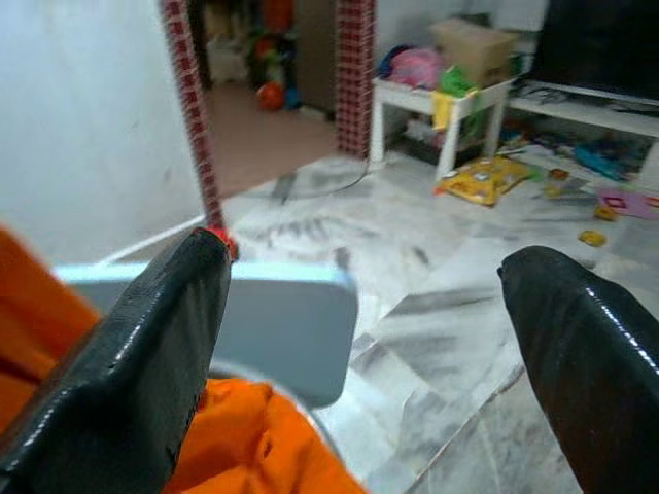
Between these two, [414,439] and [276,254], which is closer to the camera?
[414,439]

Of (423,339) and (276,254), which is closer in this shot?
(423,339)

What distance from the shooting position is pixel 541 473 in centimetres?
86.3

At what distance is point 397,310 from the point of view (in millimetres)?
1236

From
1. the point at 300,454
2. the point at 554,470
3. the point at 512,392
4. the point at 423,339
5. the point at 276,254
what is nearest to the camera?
the point at 300,454

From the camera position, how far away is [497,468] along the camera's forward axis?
2.857ft

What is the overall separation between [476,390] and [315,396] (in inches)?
26.51

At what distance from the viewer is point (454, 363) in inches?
42.52

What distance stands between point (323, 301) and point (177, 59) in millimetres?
1082

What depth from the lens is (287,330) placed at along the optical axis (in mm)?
443

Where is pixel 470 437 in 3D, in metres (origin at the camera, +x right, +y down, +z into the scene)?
(0.315, 0.432, 0.924)

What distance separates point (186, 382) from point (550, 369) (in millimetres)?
71

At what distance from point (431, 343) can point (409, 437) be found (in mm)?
283

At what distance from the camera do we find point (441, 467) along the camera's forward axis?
874 mm

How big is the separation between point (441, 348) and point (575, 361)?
43.61 inches

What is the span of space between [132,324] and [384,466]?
945mm

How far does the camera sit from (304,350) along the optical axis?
1.499 feet

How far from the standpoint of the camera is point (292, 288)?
0.414 m

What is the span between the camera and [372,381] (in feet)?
3.410

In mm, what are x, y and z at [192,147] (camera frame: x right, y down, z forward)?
(-446, -316, 1341)

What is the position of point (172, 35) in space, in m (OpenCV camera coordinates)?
(-0.448, -0.599, 1.173)

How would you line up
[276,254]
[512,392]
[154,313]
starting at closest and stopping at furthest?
[154,313] → [512,392] → [276,254]
